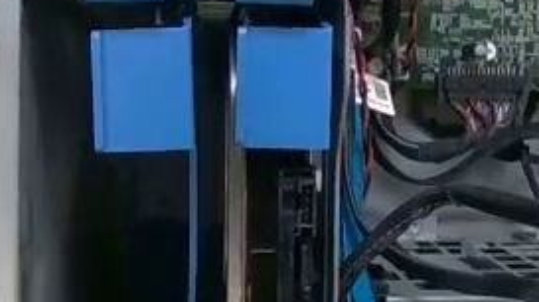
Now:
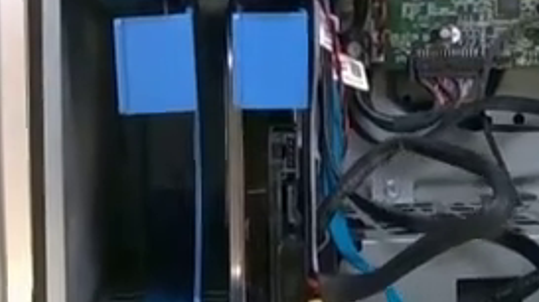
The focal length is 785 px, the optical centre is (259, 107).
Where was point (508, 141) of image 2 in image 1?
out of view
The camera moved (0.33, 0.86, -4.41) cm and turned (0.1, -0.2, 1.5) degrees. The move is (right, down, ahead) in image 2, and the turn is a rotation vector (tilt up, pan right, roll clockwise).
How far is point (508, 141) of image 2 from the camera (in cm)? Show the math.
Match in image 1: out of view, so can't triangulate
Depth by eye ≈ 36.9 cm
